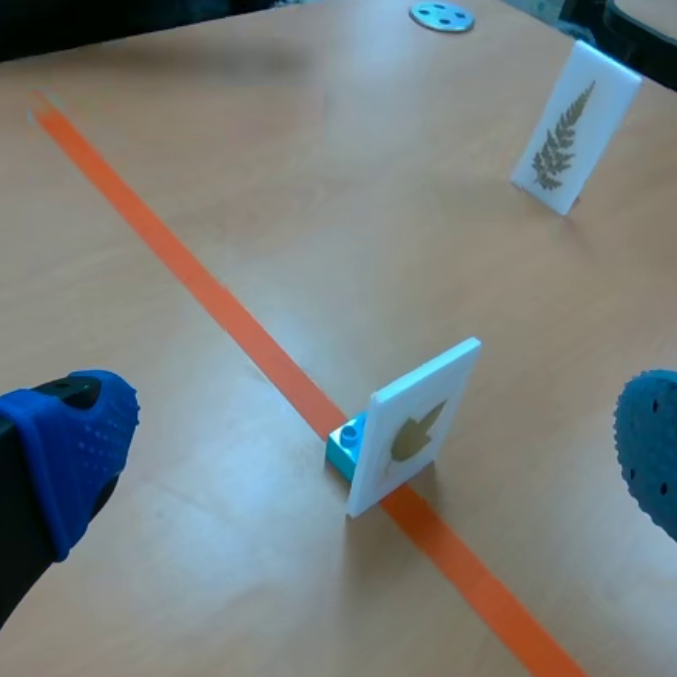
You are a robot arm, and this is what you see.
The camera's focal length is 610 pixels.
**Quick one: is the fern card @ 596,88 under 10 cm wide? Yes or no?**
Yes

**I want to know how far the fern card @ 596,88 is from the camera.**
42.5 cm

